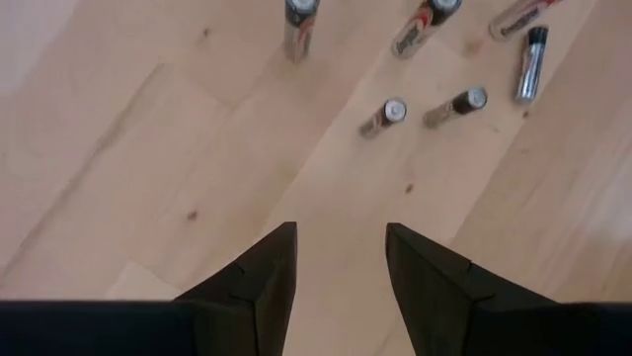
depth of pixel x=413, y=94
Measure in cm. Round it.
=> About 18 centimetres from the camera.
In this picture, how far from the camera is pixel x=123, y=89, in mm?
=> About 162 millimetres from the camera.
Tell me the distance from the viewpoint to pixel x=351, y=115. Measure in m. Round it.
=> It's roughly 0.17 metres from the lens.
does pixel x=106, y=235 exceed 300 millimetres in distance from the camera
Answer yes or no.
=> No
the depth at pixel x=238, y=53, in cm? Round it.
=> It's 17 centimetres away.
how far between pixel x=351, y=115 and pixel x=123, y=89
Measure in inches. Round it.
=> Around 5 inches, point to point.
